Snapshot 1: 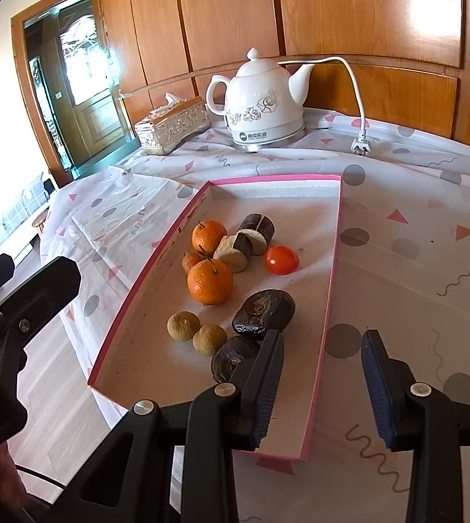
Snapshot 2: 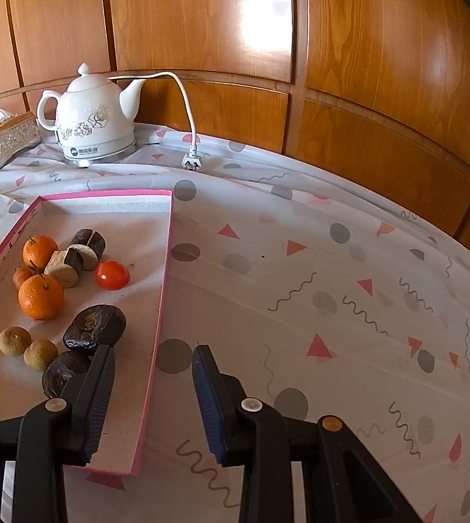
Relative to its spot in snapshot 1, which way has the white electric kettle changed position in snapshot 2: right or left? left
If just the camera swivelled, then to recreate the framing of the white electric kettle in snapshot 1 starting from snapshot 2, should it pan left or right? left
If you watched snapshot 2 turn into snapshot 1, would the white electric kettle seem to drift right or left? right
